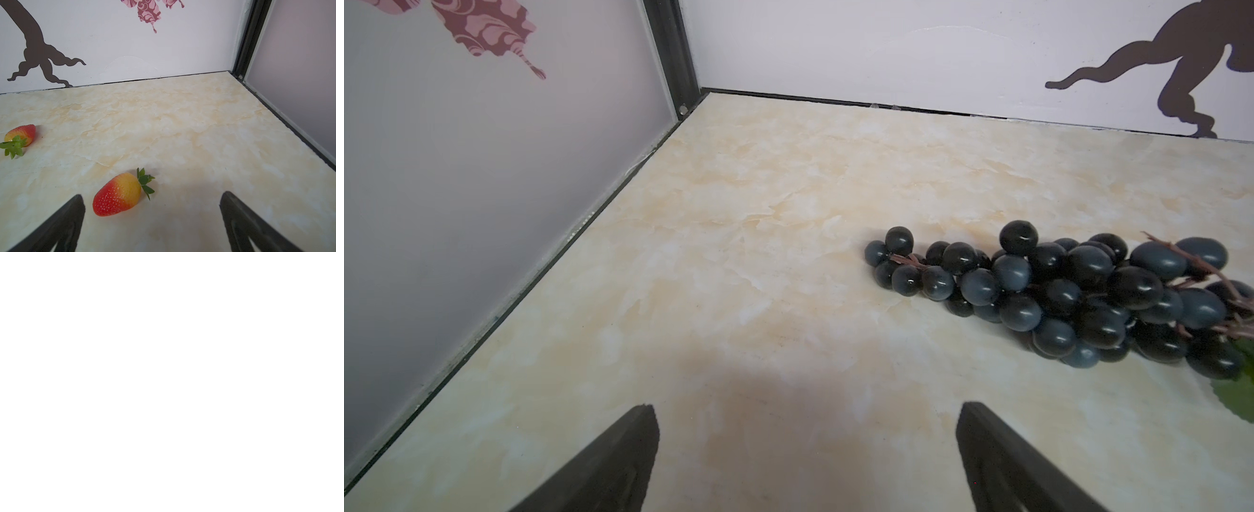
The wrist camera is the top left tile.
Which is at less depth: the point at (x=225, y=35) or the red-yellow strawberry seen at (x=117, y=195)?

red-yellow strawberry seen at (x=117, y=195)

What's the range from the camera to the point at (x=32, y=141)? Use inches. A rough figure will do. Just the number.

10

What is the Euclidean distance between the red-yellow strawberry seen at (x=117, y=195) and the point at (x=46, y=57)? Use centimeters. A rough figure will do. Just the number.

46

